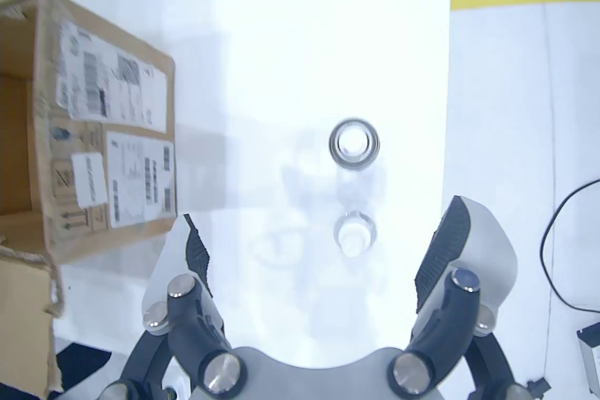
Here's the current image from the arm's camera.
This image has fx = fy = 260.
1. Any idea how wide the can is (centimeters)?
About 4.4 cm.
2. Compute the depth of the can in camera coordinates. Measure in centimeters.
About 20.6 cm.
